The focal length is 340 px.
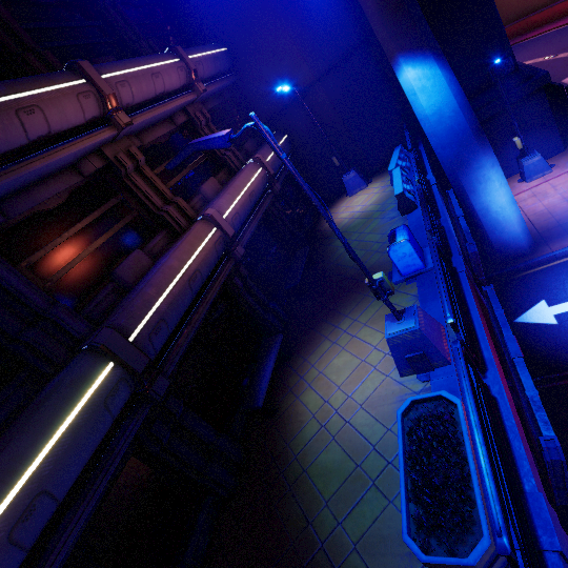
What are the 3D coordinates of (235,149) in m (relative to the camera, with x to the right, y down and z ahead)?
(-2.04, -5.56, 13.75)

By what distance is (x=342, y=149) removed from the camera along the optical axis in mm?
17257

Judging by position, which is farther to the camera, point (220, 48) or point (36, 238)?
point (220, 48)

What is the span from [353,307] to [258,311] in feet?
10.3

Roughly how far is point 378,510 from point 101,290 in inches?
271

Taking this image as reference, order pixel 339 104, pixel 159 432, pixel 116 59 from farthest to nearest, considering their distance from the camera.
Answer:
pixel 339 104, pixel 116 59, pixel 159 432

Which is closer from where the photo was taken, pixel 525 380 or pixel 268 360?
pixel 525 380

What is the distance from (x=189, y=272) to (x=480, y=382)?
6344 millimetres

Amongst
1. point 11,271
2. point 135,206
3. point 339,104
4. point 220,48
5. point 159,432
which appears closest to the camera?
point 11,271

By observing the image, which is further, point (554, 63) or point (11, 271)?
point (554, 63)

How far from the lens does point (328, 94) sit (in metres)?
15.9

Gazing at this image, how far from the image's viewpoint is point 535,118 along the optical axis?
622 inches

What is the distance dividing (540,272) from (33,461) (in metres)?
15.3

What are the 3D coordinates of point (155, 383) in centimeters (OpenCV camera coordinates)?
(-252, 193, 653)

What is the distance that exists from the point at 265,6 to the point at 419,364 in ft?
52.0

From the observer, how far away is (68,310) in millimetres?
6433

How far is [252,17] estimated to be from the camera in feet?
47.8

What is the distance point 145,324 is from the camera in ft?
22.2

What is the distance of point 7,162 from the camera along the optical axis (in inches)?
244

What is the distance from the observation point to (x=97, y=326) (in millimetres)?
7007

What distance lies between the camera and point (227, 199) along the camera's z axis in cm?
1089

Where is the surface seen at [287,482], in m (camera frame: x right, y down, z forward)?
(0.06, 4.13, 7.11)

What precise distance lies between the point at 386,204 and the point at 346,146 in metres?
5.01
